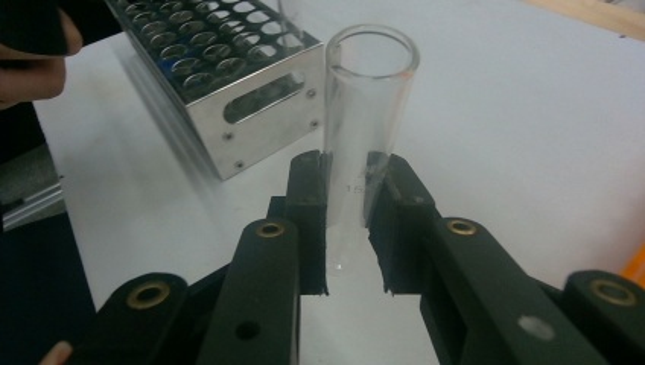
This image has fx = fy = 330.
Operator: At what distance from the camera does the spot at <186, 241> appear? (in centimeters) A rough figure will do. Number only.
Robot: 23
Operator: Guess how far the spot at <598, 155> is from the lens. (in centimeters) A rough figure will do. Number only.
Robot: 24
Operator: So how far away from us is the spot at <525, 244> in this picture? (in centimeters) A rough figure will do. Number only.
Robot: 20
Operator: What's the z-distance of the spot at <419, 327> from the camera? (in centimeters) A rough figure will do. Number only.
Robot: 18
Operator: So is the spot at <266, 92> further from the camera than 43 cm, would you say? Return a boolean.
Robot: false
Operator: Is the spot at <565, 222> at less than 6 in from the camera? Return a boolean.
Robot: false
